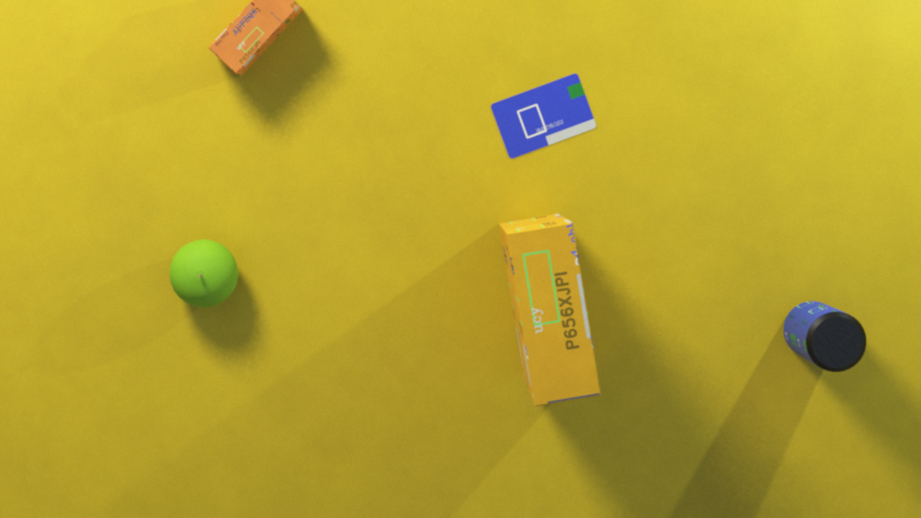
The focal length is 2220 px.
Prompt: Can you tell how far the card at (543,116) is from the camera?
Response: Around 2.06 metres.

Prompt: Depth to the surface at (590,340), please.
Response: About 1.85 metres.

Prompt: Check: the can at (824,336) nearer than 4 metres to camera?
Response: yep

